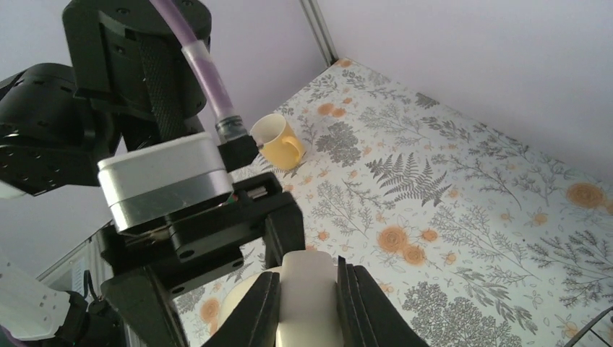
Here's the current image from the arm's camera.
Prompt: Report the depth value at point (225, 282). (in cm)
Response: 56.9

Prompt: How far does point (31, 146) lie from the point of view of this shot (cm)?
Response: 17.9

Prompt: Let me check the distance from point (301, 119) to point (31, 146). (in cm)
Response: 59.7

Prompt: distance from camera to point (121, 311) (cm)?
Response: 13.8

